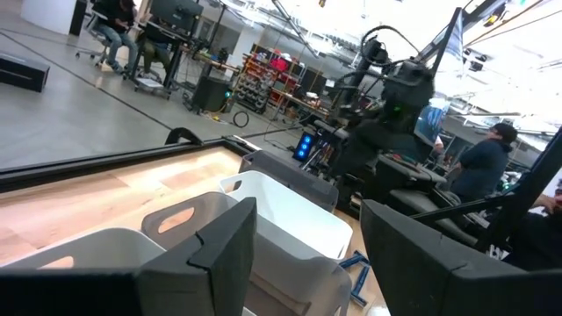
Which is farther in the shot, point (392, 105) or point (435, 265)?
point (392, 105)

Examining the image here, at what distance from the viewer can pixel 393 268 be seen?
0.266 feet

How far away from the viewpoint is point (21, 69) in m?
2.305

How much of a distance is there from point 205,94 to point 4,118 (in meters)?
2.045

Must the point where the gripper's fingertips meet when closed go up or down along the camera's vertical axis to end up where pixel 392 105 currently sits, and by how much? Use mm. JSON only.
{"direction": "up", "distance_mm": 109}

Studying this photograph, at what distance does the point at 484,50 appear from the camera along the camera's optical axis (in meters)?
3.614

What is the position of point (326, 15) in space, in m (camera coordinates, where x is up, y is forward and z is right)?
(2.161, 4.210, 0.637)

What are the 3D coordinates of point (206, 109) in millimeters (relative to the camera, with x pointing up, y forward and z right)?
(665, 3693, -996)

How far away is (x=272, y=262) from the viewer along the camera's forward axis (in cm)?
30.4

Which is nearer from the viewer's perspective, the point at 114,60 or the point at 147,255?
the point at 147,255

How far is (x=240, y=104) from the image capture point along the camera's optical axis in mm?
4487

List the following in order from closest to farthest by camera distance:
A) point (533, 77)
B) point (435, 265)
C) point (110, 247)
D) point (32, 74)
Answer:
1. point (435, 265)
2. point (110, 247)
3. point (32, 74)
4. point (533, 77)

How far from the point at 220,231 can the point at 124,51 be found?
4256 mm

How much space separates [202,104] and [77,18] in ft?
7.111

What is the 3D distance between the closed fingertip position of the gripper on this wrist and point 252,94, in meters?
4.436

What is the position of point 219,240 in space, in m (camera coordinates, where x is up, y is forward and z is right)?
(-0.020, 0.071, -0.016)

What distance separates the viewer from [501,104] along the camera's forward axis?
378.9 centimetres

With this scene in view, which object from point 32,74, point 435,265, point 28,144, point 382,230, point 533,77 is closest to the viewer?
point 435,265

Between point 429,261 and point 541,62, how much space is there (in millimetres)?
4687

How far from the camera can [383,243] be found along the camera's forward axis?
0.087 meters

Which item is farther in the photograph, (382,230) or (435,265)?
(382,230)

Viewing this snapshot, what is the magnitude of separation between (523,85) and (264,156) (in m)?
4.426

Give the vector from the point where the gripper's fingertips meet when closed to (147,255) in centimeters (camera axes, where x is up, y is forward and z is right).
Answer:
(-6.4, 13.6, -12.8)

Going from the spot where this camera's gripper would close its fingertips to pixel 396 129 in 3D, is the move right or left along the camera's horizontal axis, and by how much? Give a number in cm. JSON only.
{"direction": "right", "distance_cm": 17.8}

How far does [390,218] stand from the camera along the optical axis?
3.42 inches

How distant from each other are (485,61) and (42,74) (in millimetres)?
4880

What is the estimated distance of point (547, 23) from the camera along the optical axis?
3.179m
